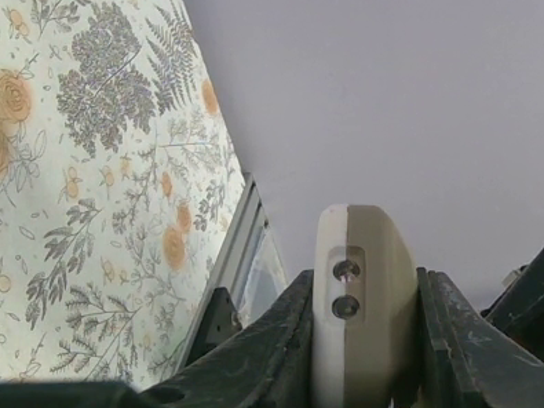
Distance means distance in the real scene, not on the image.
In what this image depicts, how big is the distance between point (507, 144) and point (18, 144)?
0.551 meters

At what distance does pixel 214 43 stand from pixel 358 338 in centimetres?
63.4

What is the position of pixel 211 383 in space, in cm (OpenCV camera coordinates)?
(-0.8, 2.4, 8.1)

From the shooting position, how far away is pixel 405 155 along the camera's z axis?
0.736 meters

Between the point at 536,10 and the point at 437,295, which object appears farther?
the point at 536,10

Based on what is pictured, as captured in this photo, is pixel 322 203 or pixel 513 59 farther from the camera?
pixel 322 203

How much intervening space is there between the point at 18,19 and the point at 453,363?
376 millimetres

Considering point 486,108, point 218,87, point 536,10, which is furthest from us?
point 218,87

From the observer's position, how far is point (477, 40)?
647 millimetres

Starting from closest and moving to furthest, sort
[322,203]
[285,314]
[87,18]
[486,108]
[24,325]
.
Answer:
[285,314] → [24,325] → [87,18] → [486,108] → [322,203]

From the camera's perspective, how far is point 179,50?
0.629m

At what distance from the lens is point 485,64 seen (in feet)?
2.160

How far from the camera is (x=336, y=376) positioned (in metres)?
0.106

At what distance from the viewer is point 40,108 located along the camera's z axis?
0.395 metres

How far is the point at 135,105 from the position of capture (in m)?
0.517

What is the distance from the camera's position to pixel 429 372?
4.06 inches

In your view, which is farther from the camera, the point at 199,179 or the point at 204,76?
the point at 204,76

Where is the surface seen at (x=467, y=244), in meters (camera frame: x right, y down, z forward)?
(0.273, 0.057, 0.794)

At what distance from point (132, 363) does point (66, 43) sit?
225 millimetres

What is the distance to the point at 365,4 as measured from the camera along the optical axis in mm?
651

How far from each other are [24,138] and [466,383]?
34.8 centimetres

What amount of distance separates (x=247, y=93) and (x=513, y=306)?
1.905 ft

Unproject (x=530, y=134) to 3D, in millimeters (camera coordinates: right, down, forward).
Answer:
(321, -87, 692)
